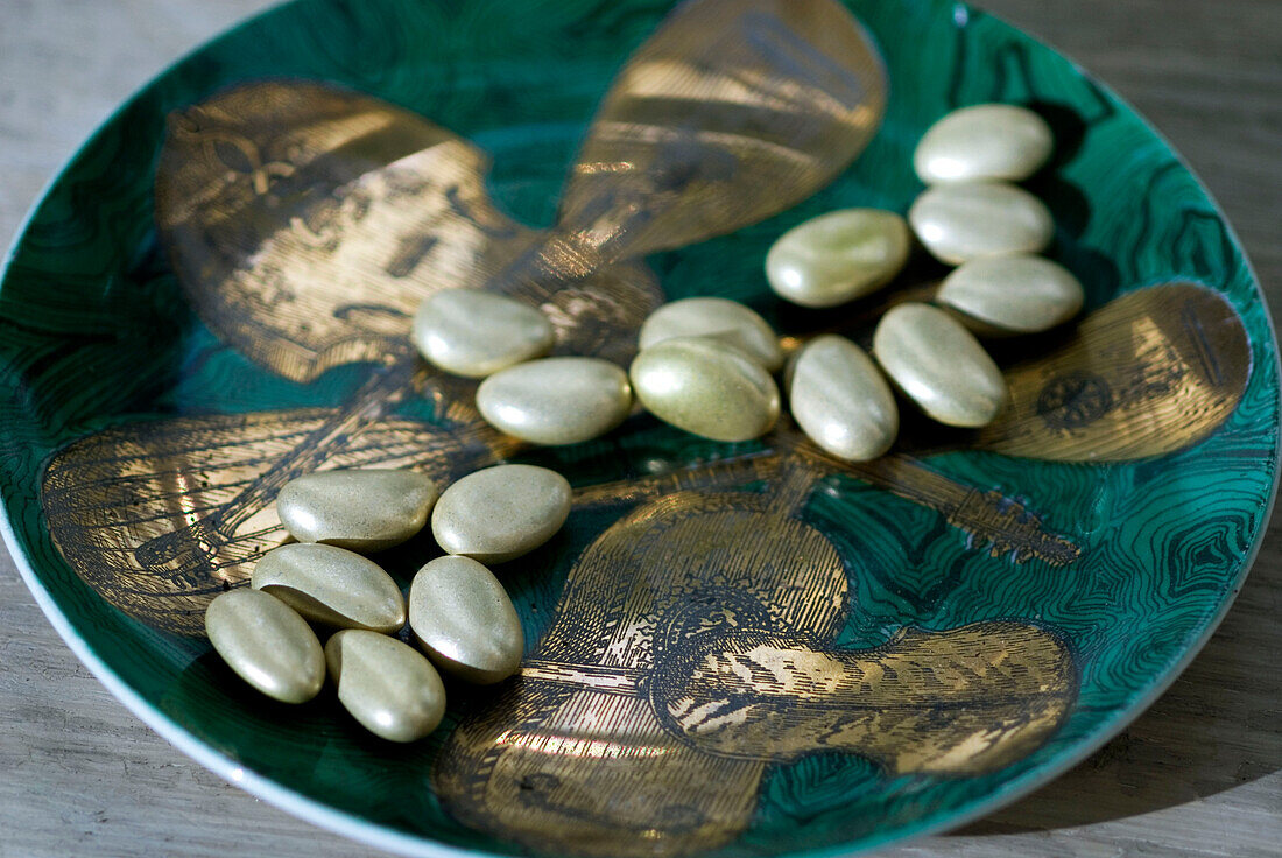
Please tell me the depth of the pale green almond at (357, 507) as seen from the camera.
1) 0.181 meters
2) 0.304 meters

2)

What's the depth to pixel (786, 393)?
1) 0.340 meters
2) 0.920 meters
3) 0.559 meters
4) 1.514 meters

1)

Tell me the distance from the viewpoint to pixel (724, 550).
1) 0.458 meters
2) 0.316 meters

2)

